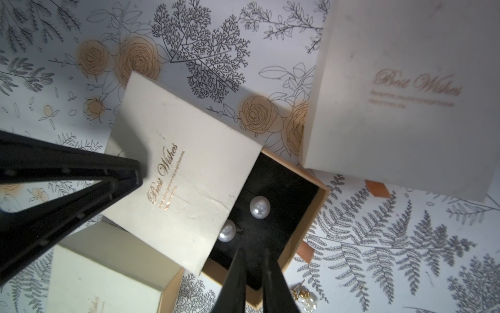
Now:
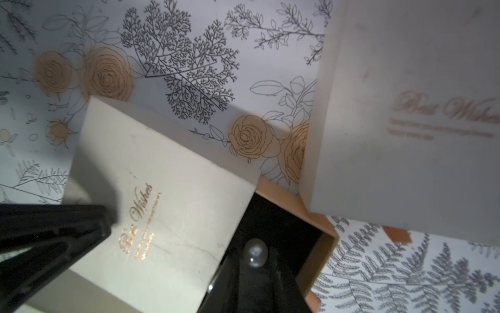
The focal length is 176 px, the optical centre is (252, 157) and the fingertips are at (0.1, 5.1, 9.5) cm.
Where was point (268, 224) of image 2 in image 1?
[272, 186]
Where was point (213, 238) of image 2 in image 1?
[225, 190]
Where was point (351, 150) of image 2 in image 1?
[340, 116]
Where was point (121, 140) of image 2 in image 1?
[154, 107]
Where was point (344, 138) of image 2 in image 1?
[334, 106]
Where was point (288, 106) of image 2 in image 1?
[291, 88]
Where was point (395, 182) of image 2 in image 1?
[376, 143]
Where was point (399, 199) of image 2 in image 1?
[379, 157]
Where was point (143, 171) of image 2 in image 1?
[171, 134]
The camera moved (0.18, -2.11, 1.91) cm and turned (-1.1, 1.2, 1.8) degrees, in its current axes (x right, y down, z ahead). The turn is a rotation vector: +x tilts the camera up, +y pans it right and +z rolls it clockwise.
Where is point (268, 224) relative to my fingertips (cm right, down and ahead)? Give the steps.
Same point in image 1: (272, 186)
Lens distortion: small
With the camera's turn undone = (272, 186) rotated by (1.1, -1.2, -1.8) degrees = (269, 182)
Shift in y = 182 − 224 = -42 px
Pixels from centre = 182 − 157 = 25 px
Depth = (focal length × move down − pixels from centre × move ahead) / shift = (176 × (-2.11) − 25 × 1.91) / (-42) = (-371.36 − 47.75) / (-42) = -419.11 / (-42) = 10.0 cm
Right of the camera ≈ 0.9 cm
Down from the camera ≈ 3.5 cm
From the fingertips = (right, down, depth) − fingertips = (0.9, 3.5, 10.0) − (0.1, 5.1, 9.5) = (0.8, -1.6, 0.5) cm
Would the fingertips close on that exact spot? maybe
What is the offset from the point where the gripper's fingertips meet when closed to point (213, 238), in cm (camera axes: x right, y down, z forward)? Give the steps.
Same point in image 1: (225, 190)
Lens distortion: small
With the camera's turn undone = (225, 190) rotated by (1.1, -1.2, -1.8) degrees = (222, 188)
Shift in y = 188 − 238 = -50 px
Pixels from centre = 188 − 157 = 31 px
Depth = (focal length × move down − pixels from centre × move ahead) / shift = (176 × (-2.11) − 31 × 1.91) / (-50) = (-371.36 − 59.21) / (-50) = -430.57 / (-50) = 8.6 cm
Right of the camera ≈ -1.9 cm
Down from the camera ≈ 3.7 cm
From the fingertips = (right, down, depth) − fingertips = (-1.9, 3.7, 8.6) − (0.1, 5.1, 9.5) = (-2.0, -1.4, -0.9) cm
Would the fingertips close on that exact spot? maybe
